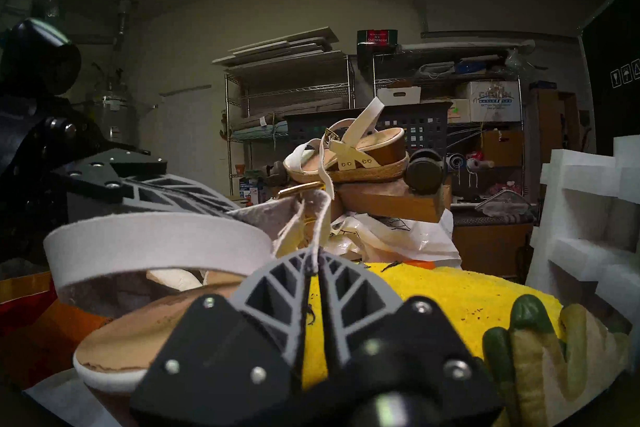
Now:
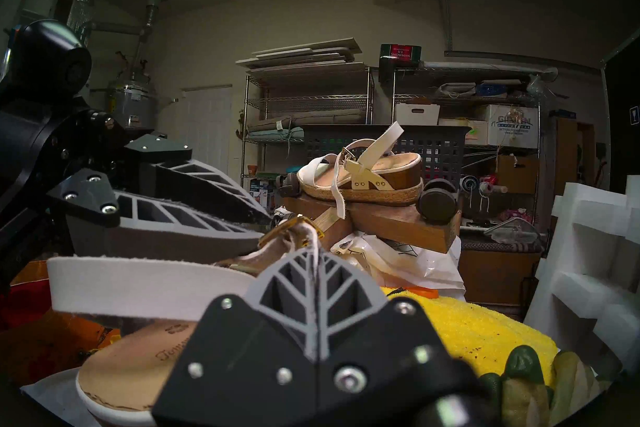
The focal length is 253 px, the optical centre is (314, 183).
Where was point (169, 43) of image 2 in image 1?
[144, 50]
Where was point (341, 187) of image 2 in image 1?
[328, 169]
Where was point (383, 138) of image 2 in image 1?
[364, 114]
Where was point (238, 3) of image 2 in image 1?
[210, 3]
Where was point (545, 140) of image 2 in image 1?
[528, 112]
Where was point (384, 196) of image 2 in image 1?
[371, 173]
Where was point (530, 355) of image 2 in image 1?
[535, 303]
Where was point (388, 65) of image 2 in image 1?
[366, 51]
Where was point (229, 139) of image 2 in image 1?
[213, 140]
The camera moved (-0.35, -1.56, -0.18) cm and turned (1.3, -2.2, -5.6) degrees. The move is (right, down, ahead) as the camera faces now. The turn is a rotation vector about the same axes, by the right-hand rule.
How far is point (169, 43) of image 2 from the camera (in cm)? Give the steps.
In image 1: (144, 50)
Lens distortion: too large to triangulate
Depth ≈ 322.1 cm
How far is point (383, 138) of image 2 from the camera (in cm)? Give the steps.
In image 1: (364, 114)
Lens distortion: small
Without the rotation = (364, 114) rotated by (-1.3, 2.2, 5.6) degrees = (380, 125)
Shift in y = 125 - 138 = -13 px
Pixels from centre = 125 - 183 = -58 px
Depth = (focal length · move down - pixels from centre · move ahead) / shift = (253 · (-1.56) - (-58) · (-0.18)) / (-13) = (-394.68 - 10.44) / (-13) = -405.12 / (-13) = 31.2 cm
